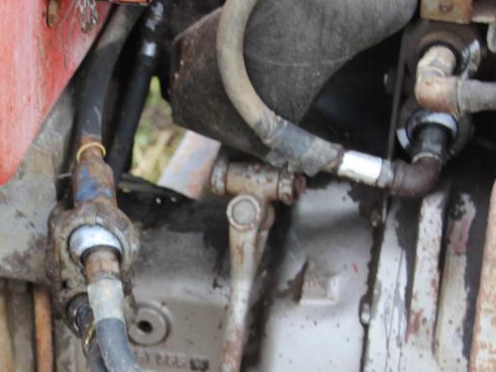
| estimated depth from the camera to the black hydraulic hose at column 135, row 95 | 146 centimetres |
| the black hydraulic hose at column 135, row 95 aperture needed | 2 centimetres |
